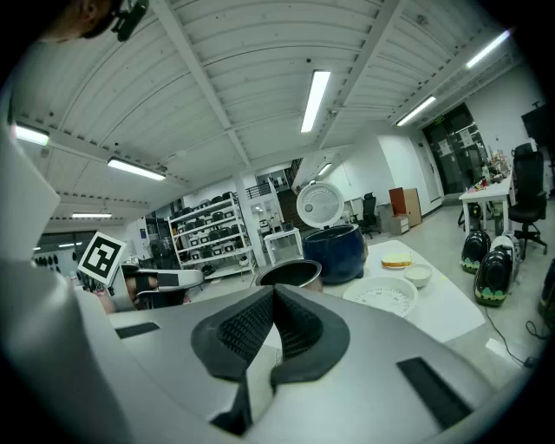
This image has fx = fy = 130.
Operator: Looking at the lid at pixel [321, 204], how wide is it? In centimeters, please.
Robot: 27 centimeters.
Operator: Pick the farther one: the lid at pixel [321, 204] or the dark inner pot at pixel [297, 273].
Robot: The lid.
